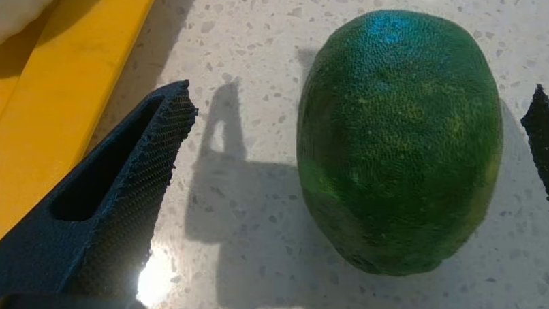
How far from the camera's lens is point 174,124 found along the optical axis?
0.375 feet

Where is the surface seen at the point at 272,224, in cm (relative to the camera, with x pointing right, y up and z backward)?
(0.0, -2.7, -17.2)

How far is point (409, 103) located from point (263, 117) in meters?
0.069

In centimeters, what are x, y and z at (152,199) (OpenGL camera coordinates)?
(-2.7, -1.0, -10.2)

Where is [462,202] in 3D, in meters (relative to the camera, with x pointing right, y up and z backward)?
(0.051, -0.013, -0.116)

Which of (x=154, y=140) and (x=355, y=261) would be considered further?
(x=355, y=261)

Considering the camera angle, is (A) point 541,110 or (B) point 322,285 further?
(B) point 322,285

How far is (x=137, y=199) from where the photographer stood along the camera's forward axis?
9.4cm

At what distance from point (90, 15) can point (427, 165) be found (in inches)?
4.36

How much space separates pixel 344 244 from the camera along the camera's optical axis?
13.0cm

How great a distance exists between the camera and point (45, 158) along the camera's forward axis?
0.458 ft

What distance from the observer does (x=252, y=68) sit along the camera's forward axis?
174mm

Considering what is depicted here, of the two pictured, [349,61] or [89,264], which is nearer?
[89,264]

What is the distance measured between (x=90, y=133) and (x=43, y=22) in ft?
0.139

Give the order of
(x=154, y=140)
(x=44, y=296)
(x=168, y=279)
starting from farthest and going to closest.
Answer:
1. (x=168, y=279)
2. (x=154, y=140)
3. (x=44, y=296)

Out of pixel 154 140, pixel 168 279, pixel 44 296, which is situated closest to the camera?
pixel 44 296

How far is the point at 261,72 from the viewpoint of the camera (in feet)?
0.570

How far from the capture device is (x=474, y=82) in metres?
0.120

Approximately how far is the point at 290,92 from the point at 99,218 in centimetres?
10.7

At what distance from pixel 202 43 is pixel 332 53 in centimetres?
6.3

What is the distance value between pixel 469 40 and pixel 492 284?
0.102m

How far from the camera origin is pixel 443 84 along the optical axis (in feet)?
0.388

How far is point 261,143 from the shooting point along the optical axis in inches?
6.79
